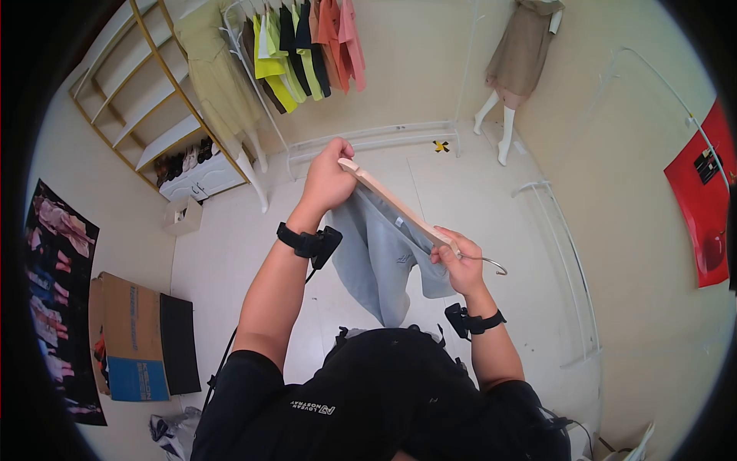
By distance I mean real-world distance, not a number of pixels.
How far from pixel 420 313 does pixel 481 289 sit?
1025 mm

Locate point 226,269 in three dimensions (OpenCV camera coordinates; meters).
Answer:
(-1.229, 0.246, 1.528)

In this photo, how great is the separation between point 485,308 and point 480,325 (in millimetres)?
33

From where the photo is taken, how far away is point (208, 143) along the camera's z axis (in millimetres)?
1456

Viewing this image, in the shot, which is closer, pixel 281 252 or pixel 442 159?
pixel 281 252

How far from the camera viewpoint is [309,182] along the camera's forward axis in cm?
33.0

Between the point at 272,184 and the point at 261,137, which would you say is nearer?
the point at 261,137

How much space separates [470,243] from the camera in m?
0.35

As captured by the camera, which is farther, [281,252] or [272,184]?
[272,184]

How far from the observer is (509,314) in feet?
4.61

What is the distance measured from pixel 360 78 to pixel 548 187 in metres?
1.54

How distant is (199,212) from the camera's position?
1.64 metres

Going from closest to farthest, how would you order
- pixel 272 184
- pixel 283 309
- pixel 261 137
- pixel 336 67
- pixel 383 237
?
1. pixel 283 309
2. pixel 383 237
3. pixel 336 67
4. pixel 261 137
5. pixel 272 184

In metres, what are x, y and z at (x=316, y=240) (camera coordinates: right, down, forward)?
(-0.104, 0.003, 0.349)

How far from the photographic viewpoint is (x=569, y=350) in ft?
3.56

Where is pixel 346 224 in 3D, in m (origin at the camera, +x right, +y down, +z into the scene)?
(-0.074, -0.026, 0.451)

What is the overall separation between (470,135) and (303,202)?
1.98m

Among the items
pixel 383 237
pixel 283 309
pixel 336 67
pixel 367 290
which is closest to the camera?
pixel 283 309

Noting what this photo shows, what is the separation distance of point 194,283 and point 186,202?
2.406 feet

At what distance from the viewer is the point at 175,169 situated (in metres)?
1.39

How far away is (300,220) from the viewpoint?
31.9cm

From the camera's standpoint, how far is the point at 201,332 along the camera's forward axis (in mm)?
1366

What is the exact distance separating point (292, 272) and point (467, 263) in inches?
10.25
